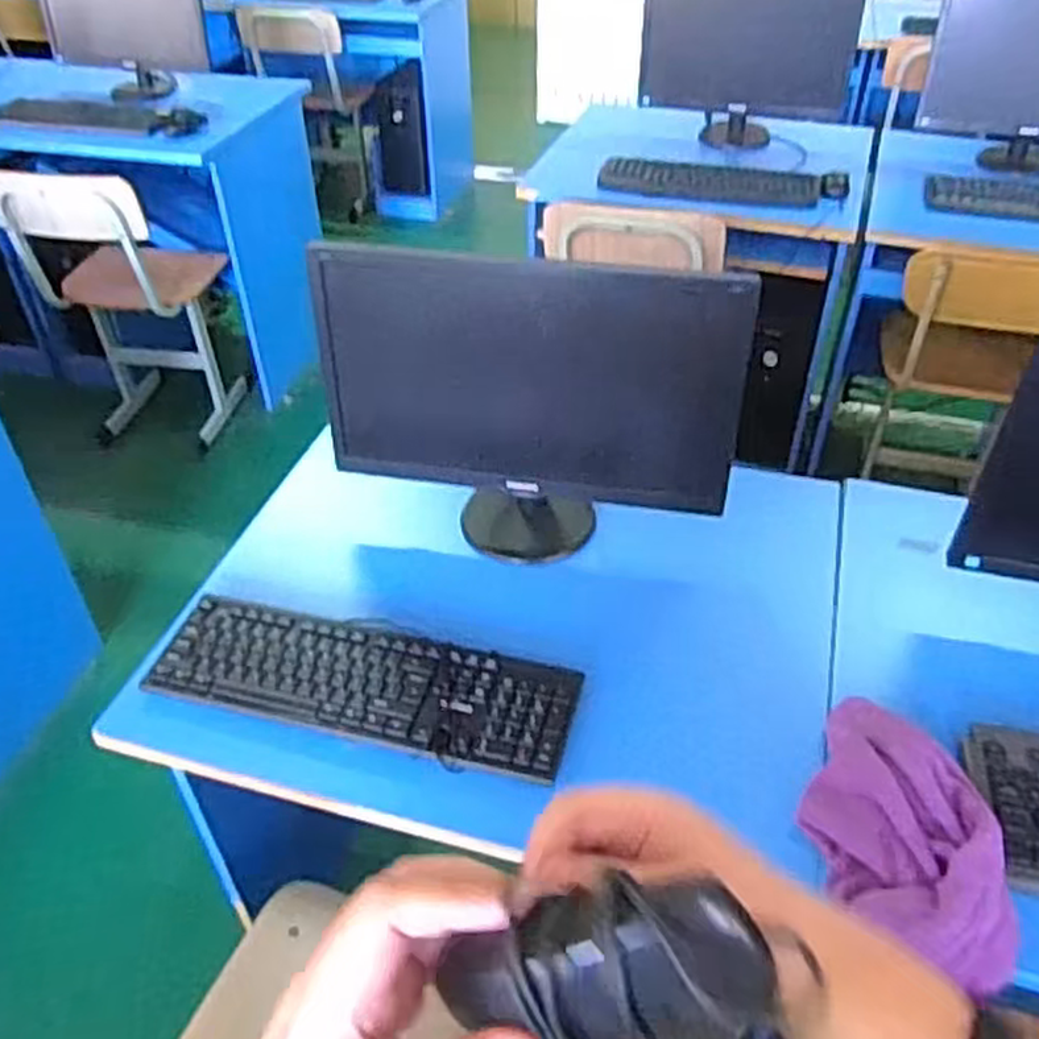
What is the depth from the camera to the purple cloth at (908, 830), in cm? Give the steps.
Opposite edges: (802, 795), (1019, 949)
True size parallel to the image plane: about 22.7 cm
Apparent size = sqrt((1019 - 802)^2 + (949 - 795)^2) = 266 px
Focal length: about 910 px
Distance from the camera = focal length * true size / apparent size = 910 * 22.7 / 266 = 77.7 cm
